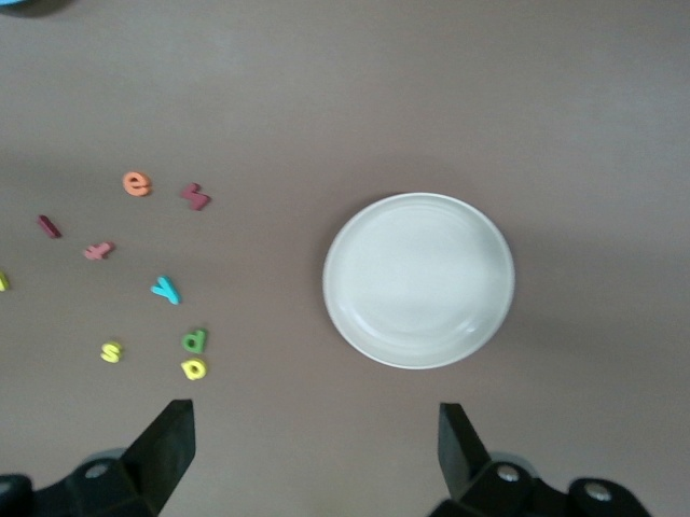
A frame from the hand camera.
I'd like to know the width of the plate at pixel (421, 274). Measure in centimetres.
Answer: 20.0
